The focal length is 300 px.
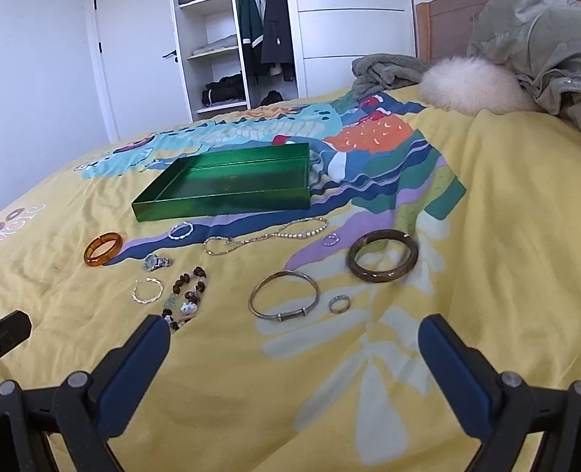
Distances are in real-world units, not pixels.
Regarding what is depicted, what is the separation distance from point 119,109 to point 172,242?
2588 millimetres

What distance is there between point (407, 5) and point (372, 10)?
223 millimetres

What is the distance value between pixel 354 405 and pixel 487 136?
1.112ft

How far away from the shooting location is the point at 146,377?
80mm

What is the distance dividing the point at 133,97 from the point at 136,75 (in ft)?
0.67

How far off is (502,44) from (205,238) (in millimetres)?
558

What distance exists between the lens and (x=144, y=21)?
1773 millimetres

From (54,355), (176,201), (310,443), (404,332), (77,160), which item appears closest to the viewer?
(310,443)

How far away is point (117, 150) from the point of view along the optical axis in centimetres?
106.5

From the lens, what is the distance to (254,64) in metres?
1.62

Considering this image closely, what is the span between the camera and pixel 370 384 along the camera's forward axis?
0.19 meters

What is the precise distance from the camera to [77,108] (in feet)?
6.20

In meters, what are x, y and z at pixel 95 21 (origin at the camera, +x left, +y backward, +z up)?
(1.795, -1.706, 1.931)

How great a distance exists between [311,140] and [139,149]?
2.241 feet

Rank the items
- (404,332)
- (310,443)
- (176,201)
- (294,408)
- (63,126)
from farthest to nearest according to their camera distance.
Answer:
1. (63,126)
2. (176,201)
3. (404,332)
4. (294,408)
5. (310,443)

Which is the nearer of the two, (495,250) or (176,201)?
(495,250)

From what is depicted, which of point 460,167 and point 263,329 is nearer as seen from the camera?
point 263,329

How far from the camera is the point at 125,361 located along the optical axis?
72mm

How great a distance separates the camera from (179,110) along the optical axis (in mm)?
2235

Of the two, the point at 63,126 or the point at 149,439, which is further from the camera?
the point at 63,126

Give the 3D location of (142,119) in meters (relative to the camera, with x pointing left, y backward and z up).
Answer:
(1.339, -2.284, 1.040)

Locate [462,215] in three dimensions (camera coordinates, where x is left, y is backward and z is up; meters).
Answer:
(-0.179, -0.271, 0.020)

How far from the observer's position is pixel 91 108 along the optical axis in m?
2.07
